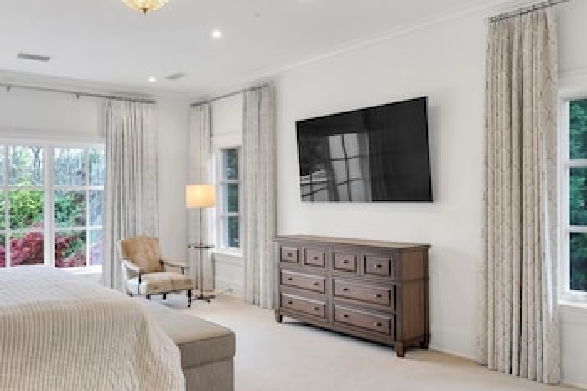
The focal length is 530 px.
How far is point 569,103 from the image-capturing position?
424cm

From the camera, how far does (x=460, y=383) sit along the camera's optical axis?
4025 mm

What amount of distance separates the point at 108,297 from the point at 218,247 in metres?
4.47

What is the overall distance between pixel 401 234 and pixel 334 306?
3.05 feet

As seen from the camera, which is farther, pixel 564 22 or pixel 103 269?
pixel 103 269

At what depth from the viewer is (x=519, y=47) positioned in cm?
423

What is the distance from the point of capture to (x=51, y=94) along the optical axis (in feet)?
20.5

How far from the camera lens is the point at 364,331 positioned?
4.87m

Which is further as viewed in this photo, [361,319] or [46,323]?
[361,319]

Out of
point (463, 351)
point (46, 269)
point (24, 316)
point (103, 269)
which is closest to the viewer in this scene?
point (24, 316)

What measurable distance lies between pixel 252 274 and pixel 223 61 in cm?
262

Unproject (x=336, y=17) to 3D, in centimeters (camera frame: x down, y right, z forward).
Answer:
(-153, 34, 462)

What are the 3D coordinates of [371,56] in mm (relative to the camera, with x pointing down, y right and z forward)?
(-1374, 736, 5370)

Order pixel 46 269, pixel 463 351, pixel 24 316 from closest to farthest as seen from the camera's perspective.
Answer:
1. pixel 24 316
2. pixel 46 269
3. pixel 463 351

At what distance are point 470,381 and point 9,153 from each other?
17.8 feet

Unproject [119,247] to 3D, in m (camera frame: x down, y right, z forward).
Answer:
(0.65, -2.19, 6.34)

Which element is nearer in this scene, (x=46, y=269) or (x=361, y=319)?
(x=46, y=269)

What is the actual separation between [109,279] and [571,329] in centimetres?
500

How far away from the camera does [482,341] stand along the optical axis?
445cm

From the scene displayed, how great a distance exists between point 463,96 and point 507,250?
1336 millimetres

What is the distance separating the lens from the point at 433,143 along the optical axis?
16.1ft

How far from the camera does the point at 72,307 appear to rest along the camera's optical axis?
8.86ft

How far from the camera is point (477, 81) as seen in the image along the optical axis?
15.1 feet
